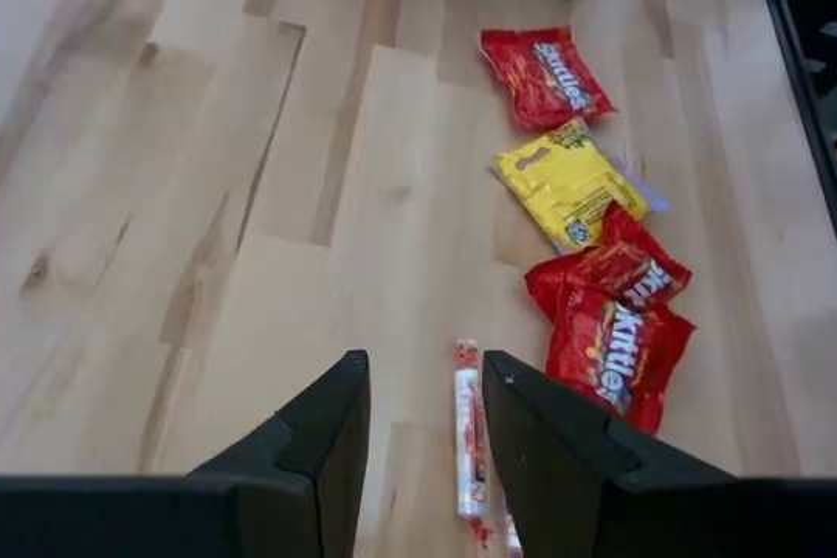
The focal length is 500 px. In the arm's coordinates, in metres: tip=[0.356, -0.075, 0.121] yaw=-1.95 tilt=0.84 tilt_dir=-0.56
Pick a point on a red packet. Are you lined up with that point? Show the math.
Red packet: pixel (617, 346)
Spot straight below the gripper: (352, 456)
Gap right in the picture ≈ 0.124 m
Gap up in the picture ≈ 0.049 m
Picture right, in the arm's axes = (cos(yaw), sin(yaw)) = (cos(-1.95), sin(-1.95)) = (-0.370, -0.929)
Picture up, in the arm's axes = (-sin(yaw), cos(yaw)) = (0.929, -0.370)
Move = gap right · picture right + gap up · picture up = 0.124 · (-0.370, -0.929) + 0.049 · (0.929, -0.370) = (0.000, -0.133) m
Target = tip + move = (0.356, -0.075) + (0.000, -0.133) = (0.356, -0.208) m
Distance to move = √(0.000² + (-0.133)²) = 0.133 m
Lined up (within 0.02 m)? 0.133 ≥ 0.02, so no
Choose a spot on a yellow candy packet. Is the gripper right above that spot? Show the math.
Yellow candy packet: pixel (558, 172)
Spot straight below the gripper: (352, 456)
Gap right in the picture ≈ 0.110 m
Gap up in the picture ≈ 0.153 m
Picture right, in the arm's axes = (cos(yaw), sin(yaw)) = (cos(-1.95), sin(-1.95)) = (-0.370, -0.929)
Picture up, in the arm's axes = (-sin(yaw), cos(yaw)) = (0.929, -0.370)
Move = gap right · picture right + gap up · picture up = 0.110 · (-0.370, -0.929) + 0.153 · (0.929, -0.370) = (0.101, -0.159) m
Target = tip + move = (0.356, -0.075) + (0.101, -0.159) = (0.457, -0.234) m
Distance to move = √(0.101² + (-0.159)²) = 0.188 m
Lined up (within 0.02 m)? 0.188 ≥ 0.02, so no
